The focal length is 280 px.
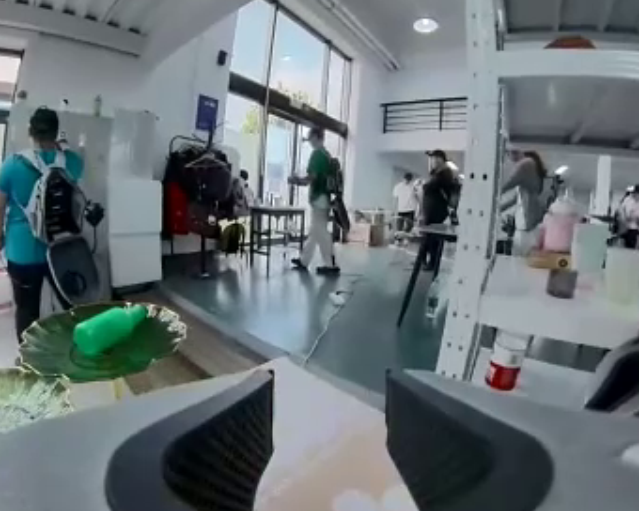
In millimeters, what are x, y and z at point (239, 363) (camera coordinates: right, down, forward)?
(-481, 653, 1642)

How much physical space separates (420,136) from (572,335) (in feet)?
21.985

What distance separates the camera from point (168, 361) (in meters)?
1.657

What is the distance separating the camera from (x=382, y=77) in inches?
244.70

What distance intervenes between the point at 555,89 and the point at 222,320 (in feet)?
7.076

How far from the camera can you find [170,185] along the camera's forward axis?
9.340ft

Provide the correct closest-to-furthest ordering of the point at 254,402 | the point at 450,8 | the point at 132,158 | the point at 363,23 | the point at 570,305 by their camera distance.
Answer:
the point at 254,402
the point at 570,305
the point at 132,158
the point at 450,8
the point at 363,23

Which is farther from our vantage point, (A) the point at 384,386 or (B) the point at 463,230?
(A) the point at 384,386

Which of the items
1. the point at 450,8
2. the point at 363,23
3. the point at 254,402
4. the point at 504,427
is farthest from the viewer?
the point at 363,23

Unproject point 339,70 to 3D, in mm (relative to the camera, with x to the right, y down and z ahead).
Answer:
(420, -4223, 5693)

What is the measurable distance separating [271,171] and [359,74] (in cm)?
331.7

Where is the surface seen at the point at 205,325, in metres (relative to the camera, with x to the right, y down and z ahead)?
(-0.862, 0.541, 2.070)

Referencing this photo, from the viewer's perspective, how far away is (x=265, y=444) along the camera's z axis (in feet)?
0.339

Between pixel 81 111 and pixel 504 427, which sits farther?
pixel 81 111

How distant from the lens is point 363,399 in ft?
4.140

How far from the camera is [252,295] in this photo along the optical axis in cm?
257.6

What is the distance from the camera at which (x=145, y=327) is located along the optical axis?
29.1 cm

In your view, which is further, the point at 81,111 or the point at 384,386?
the point at 81,111

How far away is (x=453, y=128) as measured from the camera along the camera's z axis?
5606mm

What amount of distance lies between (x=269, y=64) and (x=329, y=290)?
156.85 inches

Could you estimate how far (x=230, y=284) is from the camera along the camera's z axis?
2.831 metres

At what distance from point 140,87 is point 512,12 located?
11.102ft

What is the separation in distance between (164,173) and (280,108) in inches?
102.06
